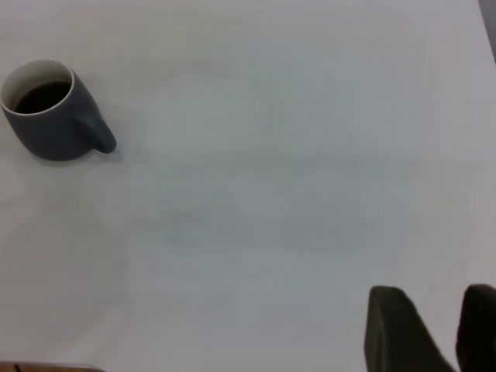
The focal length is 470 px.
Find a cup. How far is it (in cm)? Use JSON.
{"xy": [50, 124], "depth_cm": 49.9}
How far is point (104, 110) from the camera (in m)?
0.605
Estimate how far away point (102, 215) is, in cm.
53.3
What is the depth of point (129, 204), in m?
0.540
